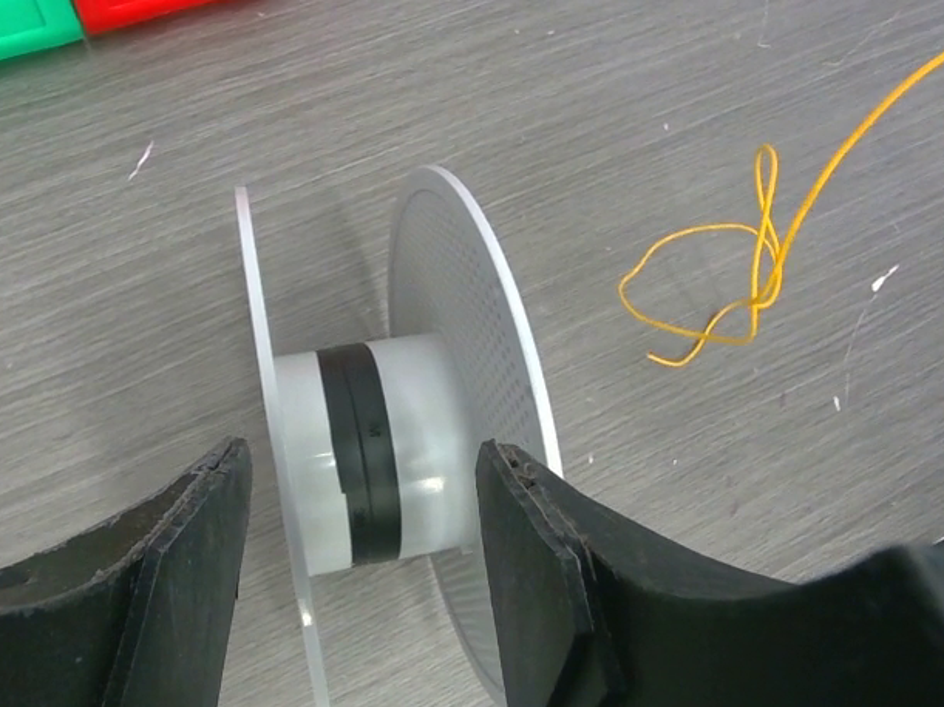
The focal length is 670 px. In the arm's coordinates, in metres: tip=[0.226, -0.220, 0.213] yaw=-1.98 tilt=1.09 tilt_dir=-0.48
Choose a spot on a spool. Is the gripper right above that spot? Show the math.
Spool: pixel (383, 408)
Spot straight below the gripper: (350, 470)
Offset right in the image ≈ 0.011 m
Offset up in the image ≈ 0.020 m
Image right, in the arm's axes = (cos(yaw), sin(yaw)) = (cos(-1.98), sin(-1.98)) = (-0.398, -0.917)
Image up, in the arm's axes = (-sin(yaw), cos(yaw)) = (0.917, -0.398)
Move = offset right × image right + offset up × image up = 0.011 × (-0.398, -0.917) + 0.020 × (0.917, -0.398) = (0.014, -0.018) m
Target = tip + move = (0.226, -0.220) + (0.014, -0.018) = (0.240, -0.238) m
Distance to move = √(0.014² + (-0.018)²) = 0.023 m
Lined up (within 0.02 m)? 0.023 ≥ 0.02, so no
